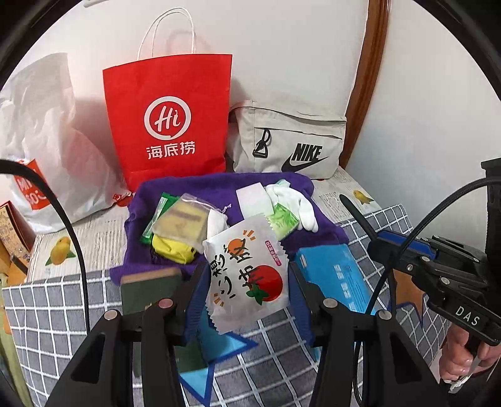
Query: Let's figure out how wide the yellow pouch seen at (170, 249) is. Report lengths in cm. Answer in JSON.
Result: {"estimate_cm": 2.9}
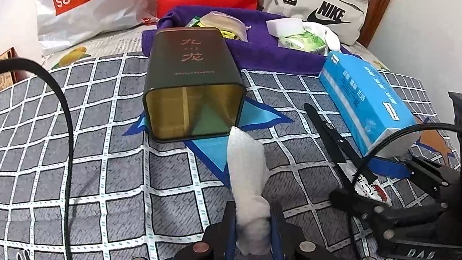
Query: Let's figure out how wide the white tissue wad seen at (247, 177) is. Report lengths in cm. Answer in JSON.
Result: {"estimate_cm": 2.0}
